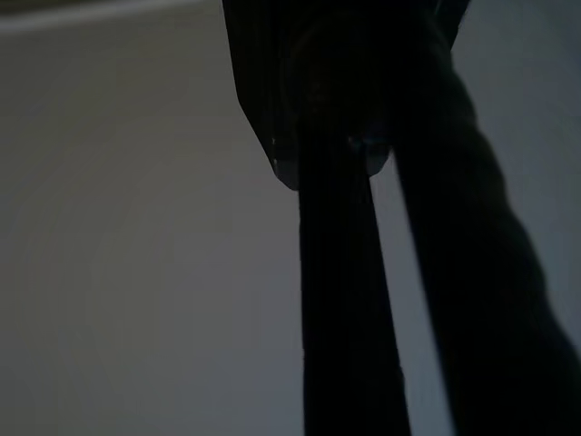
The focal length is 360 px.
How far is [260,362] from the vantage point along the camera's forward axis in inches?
14.30

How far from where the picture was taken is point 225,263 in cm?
41.0

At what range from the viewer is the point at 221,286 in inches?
15.74

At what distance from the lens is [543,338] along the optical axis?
4.2 centimetres

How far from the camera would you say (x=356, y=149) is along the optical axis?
6.2 centimetres
